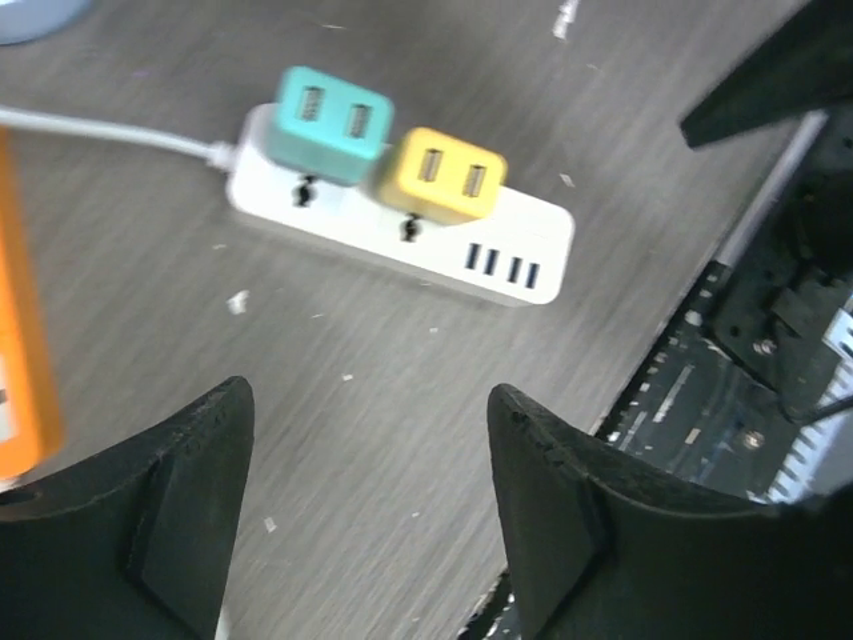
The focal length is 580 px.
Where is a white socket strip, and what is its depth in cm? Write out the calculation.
Position in the image: (493, 259)
Edges: (235, 155), (564, 269)
Apparent size = √((564 - 235)² + (269 - 155)²) = 348 px
Physical size ≈ 15.8 cm
Depth = focal length × physical size / apparent size = 580 × 15.8 / 348 = 26.3 cm
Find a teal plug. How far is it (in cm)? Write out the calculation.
Position in the image: (333, 119)
Edges: (276, 110), (384, 146)
Apparent size = √((384 - 276)² + (146 - 110)²) = 114 px
Physical size ≈ 4.0 cm
Depth = focal length × physical size / apparent size = 580 × 4.0 / 114 = 20.4 cm
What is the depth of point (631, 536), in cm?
6.6
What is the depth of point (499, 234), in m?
0.27
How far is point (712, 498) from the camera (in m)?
0.07
